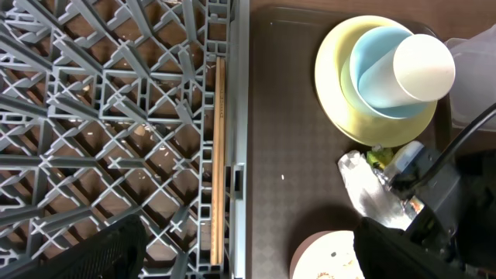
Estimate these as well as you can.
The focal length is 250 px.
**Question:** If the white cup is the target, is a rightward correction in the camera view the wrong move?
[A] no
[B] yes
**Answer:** [A] no

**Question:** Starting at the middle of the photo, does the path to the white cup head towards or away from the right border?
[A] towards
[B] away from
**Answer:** [A] towards

